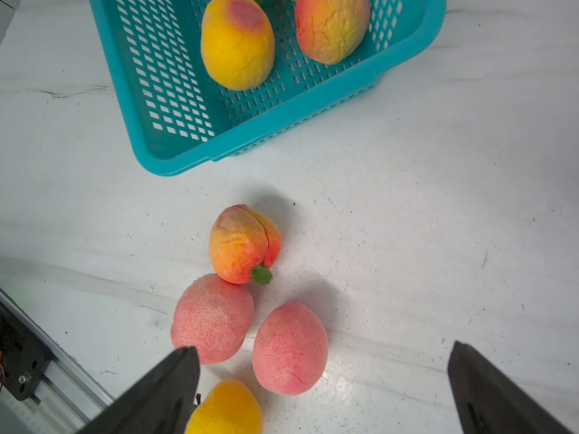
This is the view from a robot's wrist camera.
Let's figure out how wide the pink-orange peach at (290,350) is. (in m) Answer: 0.068 m
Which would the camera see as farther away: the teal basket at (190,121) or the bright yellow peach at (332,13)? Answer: The teal basket
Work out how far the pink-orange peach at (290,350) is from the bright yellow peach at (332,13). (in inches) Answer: 10.9 in
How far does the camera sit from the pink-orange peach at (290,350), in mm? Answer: 228 mm
